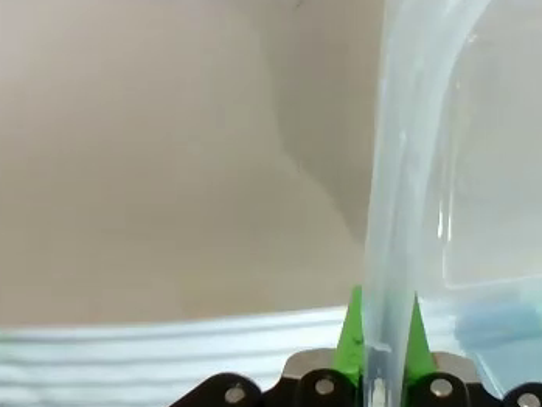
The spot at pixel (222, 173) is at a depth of 0.26 meters.
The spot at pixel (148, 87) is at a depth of 0.23 meters.
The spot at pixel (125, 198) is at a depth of 0.25 meters.
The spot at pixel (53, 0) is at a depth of 0.20 meters.
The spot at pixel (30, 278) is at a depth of 0.26 meters.
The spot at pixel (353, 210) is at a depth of 0.28 meters.
